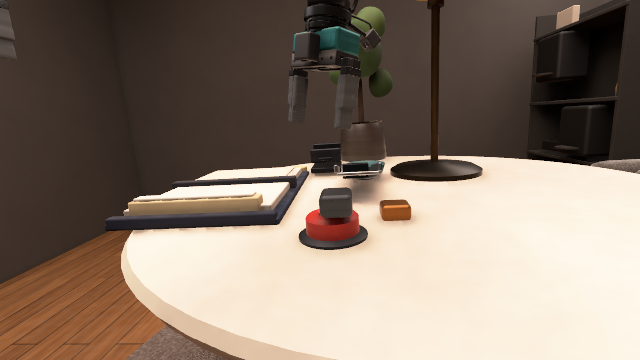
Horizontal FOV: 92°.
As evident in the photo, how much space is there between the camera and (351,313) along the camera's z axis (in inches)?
11.60

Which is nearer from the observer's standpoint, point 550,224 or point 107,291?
point 550,224

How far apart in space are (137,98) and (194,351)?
292.2cm

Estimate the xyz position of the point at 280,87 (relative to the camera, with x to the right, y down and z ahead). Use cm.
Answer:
(-40.4, -94.7, 316.0)

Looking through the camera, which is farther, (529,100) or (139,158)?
(139,158)

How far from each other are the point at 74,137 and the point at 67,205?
0.588 meters

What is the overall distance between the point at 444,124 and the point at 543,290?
10.029 ft

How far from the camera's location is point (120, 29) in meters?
3.166

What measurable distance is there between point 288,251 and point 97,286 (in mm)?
2084

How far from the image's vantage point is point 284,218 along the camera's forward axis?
23.43 inches

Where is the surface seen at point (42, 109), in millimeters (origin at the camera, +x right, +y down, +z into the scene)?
(-2154, -547, 2397)

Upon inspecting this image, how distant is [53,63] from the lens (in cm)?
250.7

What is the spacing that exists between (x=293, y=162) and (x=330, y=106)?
2.305 ft

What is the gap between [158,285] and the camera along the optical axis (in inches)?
14.90

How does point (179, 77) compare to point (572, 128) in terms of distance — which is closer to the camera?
point (572, 128)

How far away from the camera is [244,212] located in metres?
0.570

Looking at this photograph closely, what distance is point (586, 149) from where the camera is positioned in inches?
81.47

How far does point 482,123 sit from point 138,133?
11.867 feet

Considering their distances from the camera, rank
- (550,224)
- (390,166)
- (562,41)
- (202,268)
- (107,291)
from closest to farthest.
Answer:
(202,268), (550,224), (390,166), (107,291), (562,41)

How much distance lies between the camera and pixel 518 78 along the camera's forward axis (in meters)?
2.972

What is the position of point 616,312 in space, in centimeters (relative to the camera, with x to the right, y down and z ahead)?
(26.1, 11.6, 27.1)

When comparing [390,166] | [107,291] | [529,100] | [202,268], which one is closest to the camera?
[202,268]

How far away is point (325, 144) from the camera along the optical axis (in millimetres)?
1099
